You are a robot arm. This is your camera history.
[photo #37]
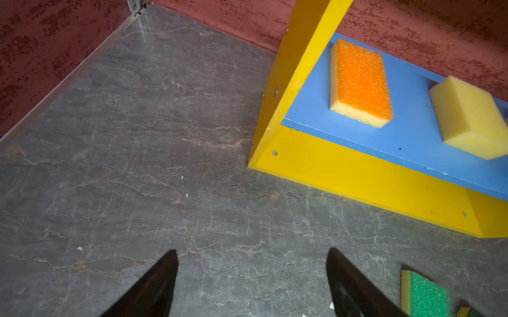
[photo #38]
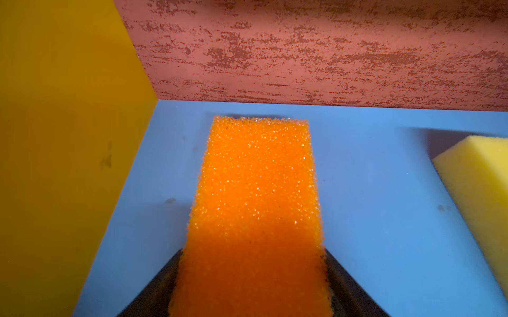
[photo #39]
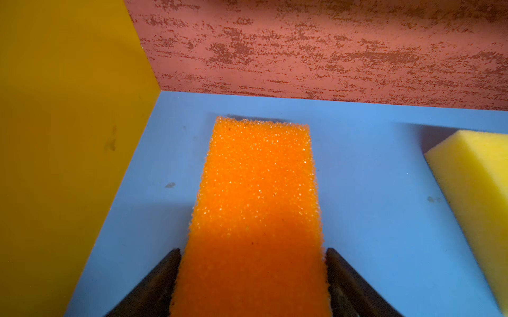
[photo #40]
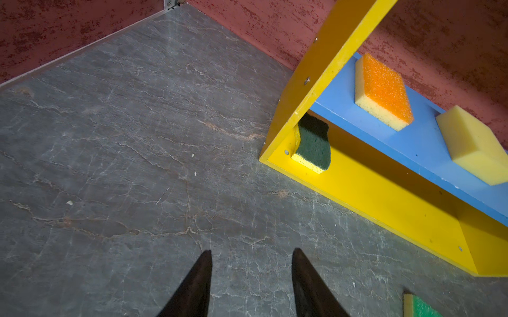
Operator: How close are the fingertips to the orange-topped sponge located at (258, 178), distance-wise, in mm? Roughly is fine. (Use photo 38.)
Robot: 41
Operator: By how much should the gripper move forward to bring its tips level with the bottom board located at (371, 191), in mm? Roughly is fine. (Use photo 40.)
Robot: 231
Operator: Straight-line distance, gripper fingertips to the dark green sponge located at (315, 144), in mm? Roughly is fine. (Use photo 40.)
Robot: 277
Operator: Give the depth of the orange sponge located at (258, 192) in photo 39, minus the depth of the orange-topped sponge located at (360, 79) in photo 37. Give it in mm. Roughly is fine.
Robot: -122
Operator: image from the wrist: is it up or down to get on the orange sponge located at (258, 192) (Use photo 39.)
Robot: up
